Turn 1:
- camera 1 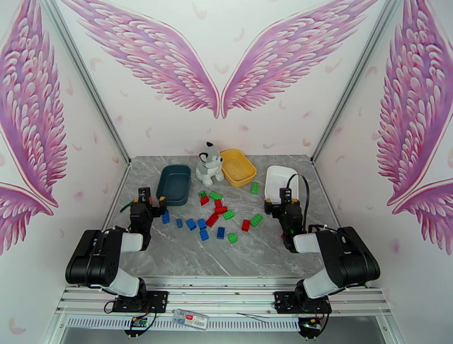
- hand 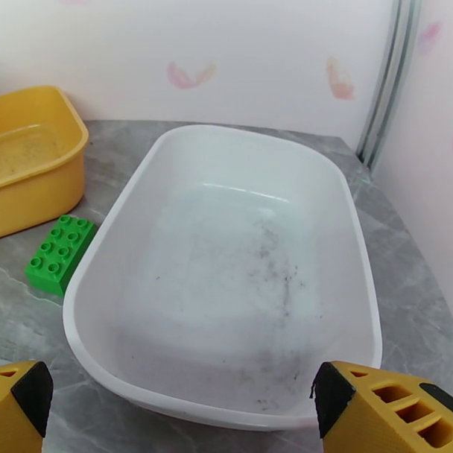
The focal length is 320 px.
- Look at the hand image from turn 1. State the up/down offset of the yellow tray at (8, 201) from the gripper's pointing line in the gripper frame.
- Up: 0.2 centimeters.
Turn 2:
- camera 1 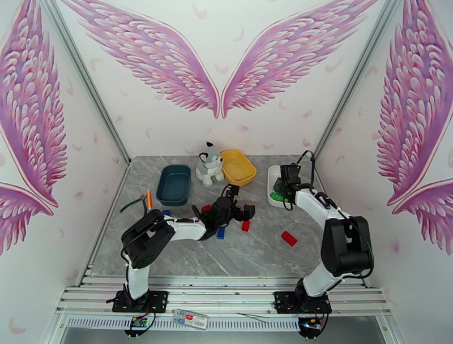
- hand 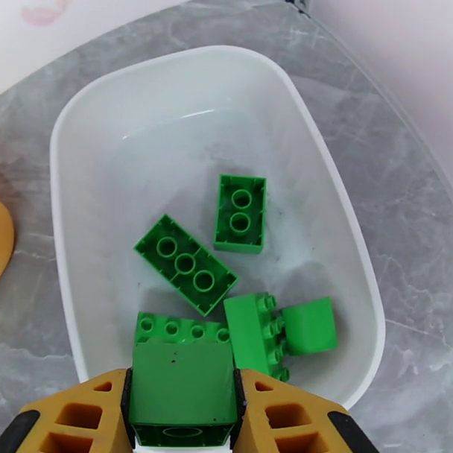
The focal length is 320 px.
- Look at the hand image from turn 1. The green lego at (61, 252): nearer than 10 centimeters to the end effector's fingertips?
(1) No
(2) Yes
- 1
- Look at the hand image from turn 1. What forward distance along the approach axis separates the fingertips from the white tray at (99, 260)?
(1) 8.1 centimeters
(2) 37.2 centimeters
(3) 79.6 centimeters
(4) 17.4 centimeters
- 1
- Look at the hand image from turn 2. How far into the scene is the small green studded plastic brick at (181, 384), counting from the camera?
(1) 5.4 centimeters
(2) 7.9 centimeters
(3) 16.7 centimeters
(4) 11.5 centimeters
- 2
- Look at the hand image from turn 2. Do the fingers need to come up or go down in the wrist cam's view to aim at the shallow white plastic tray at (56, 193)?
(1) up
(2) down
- 1
